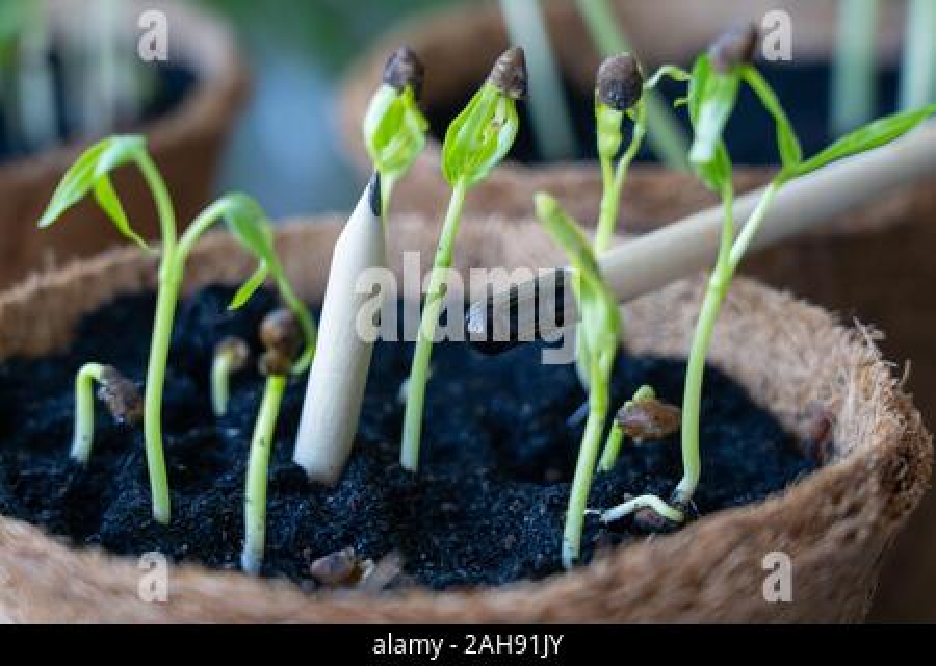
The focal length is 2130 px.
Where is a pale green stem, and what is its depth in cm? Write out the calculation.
Pixel: (699, 356)
Edge pixels: (683, 502), (729, 186)
Size in the image = √((729 - 683)² + (502 - 186)²) = 319 px
Actual size ≈ 4.3 cm
Depth = focal length · actual size / size in the image = 2130 · 4.3 / 319 = 28.7 cm
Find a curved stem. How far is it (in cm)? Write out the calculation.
Pixel: (159, 338)
Edge pixels: (154, 163), (159, 521)
Size in the image = √((159 - 154)² + (521 - 163)²) = 358 px
Actual size ≈ 4.7 cm
Depth = focal length · actual size / size in the image = 2130 · 4.7 / 358 = 28.0 cm
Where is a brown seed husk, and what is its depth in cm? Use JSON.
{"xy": [650, 419], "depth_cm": 28.5}
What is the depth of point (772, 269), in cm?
40.2
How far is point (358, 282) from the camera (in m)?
0.284
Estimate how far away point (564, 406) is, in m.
0.334
